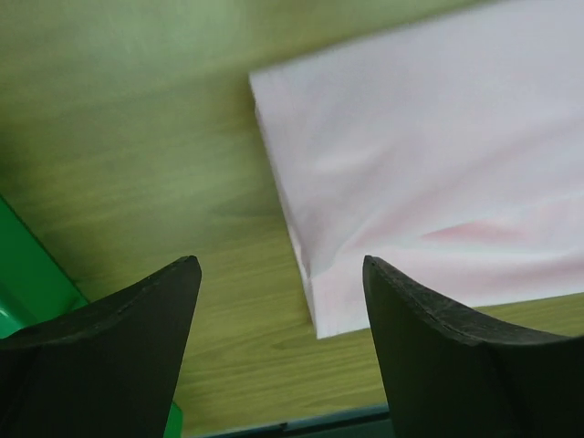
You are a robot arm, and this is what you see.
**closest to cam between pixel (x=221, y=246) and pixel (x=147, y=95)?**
pixel (x=147, y=95)

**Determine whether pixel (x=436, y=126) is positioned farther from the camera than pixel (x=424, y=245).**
nope

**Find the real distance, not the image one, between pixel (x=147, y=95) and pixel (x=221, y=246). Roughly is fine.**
0.10 m

